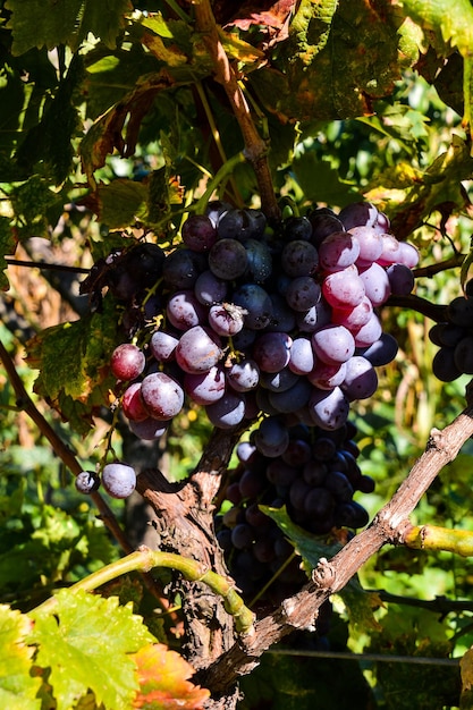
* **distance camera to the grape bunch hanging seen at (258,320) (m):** 0.557
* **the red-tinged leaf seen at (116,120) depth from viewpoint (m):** 0.614
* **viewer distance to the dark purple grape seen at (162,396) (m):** 0.554
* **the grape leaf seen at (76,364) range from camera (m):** 0.615
